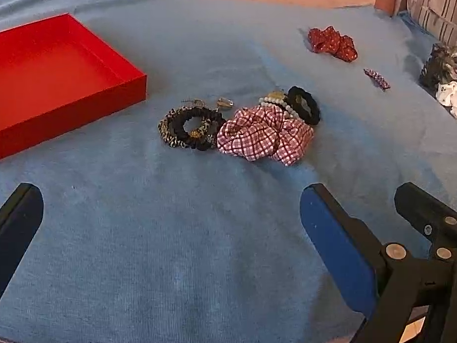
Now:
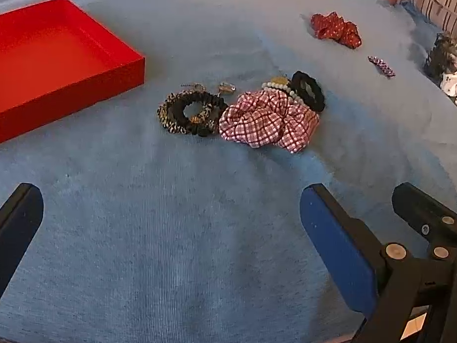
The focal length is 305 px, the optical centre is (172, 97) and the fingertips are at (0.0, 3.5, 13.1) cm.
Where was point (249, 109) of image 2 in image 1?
[245, 124]
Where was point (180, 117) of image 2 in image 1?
[180, 131]
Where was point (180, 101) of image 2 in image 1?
[180, 117]
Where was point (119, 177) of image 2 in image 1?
[123, 190]
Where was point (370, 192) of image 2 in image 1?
[362, 202]
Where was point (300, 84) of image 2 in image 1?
[296, 99]
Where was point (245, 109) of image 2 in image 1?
[242, 124]
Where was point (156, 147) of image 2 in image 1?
[157, 161]
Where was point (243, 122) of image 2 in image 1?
[240, 137]
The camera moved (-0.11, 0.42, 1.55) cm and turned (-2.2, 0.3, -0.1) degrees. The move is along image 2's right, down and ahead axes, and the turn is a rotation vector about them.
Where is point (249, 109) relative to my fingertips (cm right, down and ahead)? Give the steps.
Same point in image 1: (245, 124)
Lens distortion: small
Without the rotation = (245, 124) rotated by (2.2, -0.3, 0.1) degrees = (243, 112)
Shift in x = 243 - 249 = -6 px, too small to triangulate
Depth ≈ 27.6 cm
Right of the camera = (x - centre x) × depth / focal length = (249 - 172) × 27.6 / 305 = 7.0 cm
Down from the camera = (y - centre y) × depth / focal length = (109 - 97) × 27.6 / 305 = 1.1 cm
From the fingertips = (right, down, depth) - fingertips = (7.0, 1.1, 27.6) - (0.0, 3.5, 13.1) = (7.0, -2.4, 14.5) cm
Between the fingers? no
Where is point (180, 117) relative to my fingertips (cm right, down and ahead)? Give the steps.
Same point in image 1: (180, 131)
Lens distortion: small
Without the rotation = (180, 131) rotated by (2.2, -0.3, 0.1) degrees = (178, 119)
Shift in x = 178 - 180 = -2 px, too small to triangulate
Depth ≈ 29.5 cm
Right of the camera = (x - centre x) × depth / focal length = (180 - 172) × 29.5 / 305 = 0.8 cm
Down from the camera = (y - centre y) × depth / focal length = (117 - 97) × 29.5 / 305 = 1.9 cm
From the fingertips = (right, down, depth) - fingertips = (0.8, 1.9, 29.5) - (0.0, 3.5, 13.1) = (0.8, -1.6, 16.4) cm
Between the fingers? no
